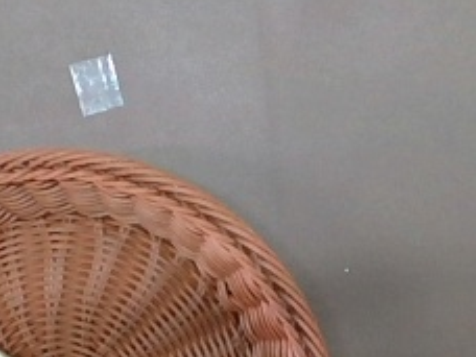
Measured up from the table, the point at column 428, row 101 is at zero centimetres.
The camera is forty-seven centimetres above the table.
